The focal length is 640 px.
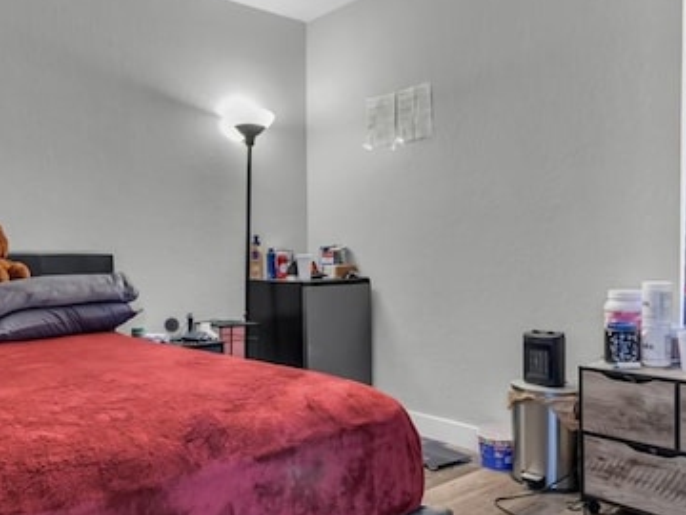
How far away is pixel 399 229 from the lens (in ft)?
12.0

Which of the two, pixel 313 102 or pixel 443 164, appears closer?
pixel 443 164

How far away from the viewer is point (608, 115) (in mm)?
2859

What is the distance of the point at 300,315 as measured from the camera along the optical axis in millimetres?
3500

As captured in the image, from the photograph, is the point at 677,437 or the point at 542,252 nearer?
the point at 677,437

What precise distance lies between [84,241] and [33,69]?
0.84m

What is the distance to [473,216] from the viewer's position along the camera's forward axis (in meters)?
3.33

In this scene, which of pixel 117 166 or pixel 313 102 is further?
pixel 313 102

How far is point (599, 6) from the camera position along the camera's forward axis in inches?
115

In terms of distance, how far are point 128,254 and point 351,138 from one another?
1.51 meters

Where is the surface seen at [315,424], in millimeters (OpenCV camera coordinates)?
(-61, 360, 1351)

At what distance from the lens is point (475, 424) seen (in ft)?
10.8

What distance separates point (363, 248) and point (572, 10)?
158cm

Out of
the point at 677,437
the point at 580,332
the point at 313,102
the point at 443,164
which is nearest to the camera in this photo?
the point at 677,437

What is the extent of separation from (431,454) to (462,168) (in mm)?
1439

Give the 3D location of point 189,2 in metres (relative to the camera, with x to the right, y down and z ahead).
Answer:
(-0.87, -1.42, 3.65)

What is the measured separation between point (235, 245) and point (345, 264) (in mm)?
674

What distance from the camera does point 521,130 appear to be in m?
3.16

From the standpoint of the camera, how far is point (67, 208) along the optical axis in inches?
121

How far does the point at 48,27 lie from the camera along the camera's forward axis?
3.08 meters

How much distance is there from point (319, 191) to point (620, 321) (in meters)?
2.14

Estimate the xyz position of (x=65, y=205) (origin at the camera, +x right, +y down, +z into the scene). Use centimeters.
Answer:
(-138, -26, 308)

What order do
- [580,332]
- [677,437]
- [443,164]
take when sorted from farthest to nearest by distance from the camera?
[443,164] > [580,332] > [677,437]
